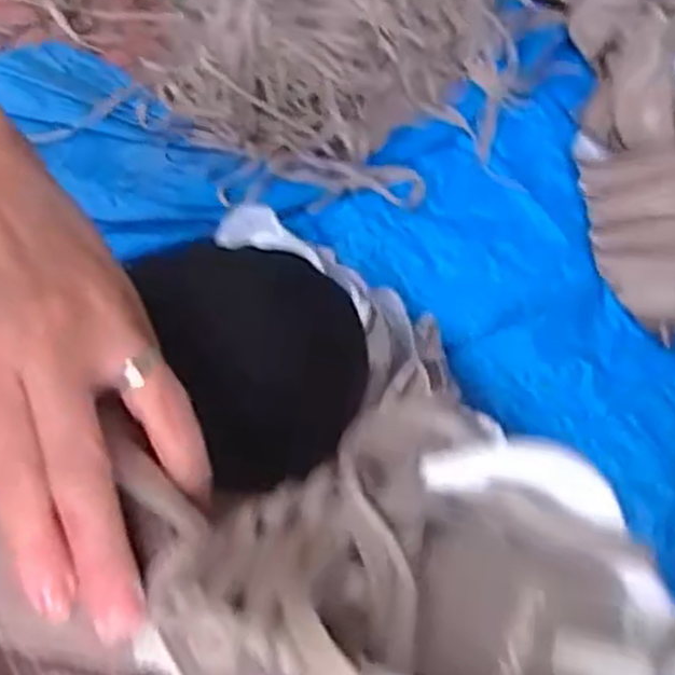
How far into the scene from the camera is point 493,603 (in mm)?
241

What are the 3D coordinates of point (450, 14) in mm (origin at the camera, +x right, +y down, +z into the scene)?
(134, -389, 979)

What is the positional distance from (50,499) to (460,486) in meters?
0.12

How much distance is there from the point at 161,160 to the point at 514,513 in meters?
0.80

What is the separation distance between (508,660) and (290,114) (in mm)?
773

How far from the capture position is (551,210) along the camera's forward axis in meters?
0.95

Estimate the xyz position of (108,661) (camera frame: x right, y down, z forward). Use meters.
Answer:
(-0.068, 0.094, 0.258)

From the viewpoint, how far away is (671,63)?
0.79 meters

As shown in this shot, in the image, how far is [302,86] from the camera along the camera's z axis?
905mm

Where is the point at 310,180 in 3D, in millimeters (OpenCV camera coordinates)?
(-33, -183, 954)

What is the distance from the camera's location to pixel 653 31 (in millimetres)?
832

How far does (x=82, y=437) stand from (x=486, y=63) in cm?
86.5

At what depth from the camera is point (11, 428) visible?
0.836 feet

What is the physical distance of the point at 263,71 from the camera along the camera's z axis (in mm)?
899

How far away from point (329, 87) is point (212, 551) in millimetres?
723

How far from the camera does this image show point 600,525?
10.61 inches

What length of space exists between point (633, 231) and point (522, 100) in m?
0.26

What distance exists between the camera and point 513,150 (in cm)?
99.1
